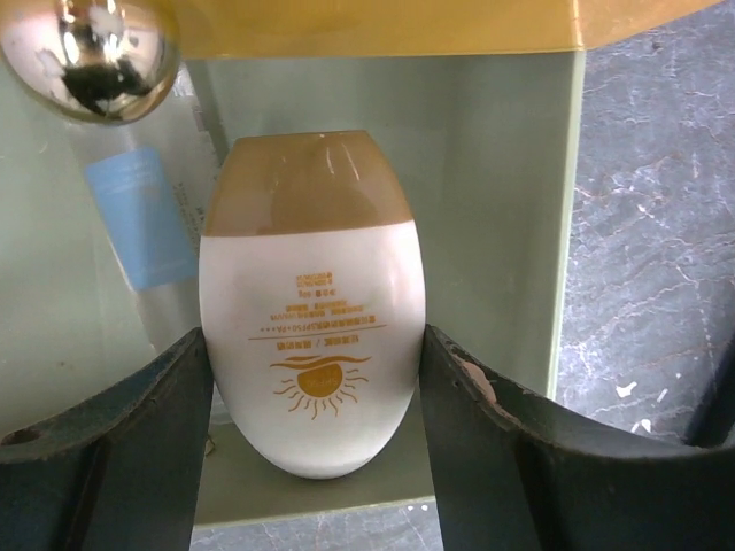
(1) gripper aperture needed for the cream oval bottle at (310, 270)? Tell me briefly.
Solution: Around 5.7 cm, I'd say.
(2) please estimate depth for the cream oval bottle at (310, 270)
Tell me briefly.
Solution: It's about 11.8 cm away.
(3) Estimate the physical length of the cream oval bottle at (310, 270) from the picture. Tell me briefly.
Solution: Around 9.6 cm, longest side.
